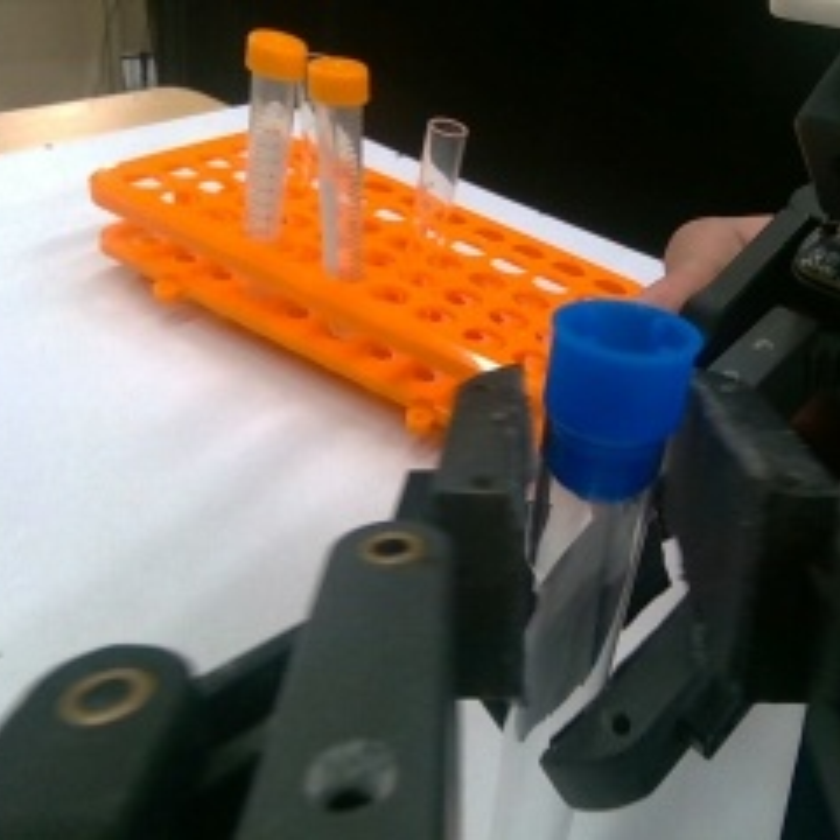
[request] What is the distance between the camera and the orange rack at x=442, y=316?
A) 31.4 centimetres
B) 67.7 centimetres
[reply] A) 31.4 centimetres
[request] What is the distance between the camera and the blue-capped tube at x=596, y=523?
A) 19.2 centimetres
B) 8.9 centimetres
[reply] B) 8.9 centimetres
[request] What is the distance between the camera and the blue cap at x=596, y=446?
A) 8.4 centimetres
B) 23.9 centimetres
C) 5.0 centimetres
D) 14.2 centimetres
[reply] A) 8.4 centimetres
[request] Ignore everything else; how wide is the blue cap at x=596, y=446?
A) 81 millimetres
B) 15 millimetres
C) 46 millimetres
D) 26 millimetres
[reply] B) 15 millimetres
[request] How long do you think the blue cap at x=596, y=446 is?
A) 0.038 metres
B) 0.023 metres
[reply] B) 0.023 metres
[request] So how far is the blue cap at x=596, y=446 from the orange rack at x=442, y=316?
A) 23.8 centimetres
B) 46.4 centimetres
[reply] A) 23.8 centimetres
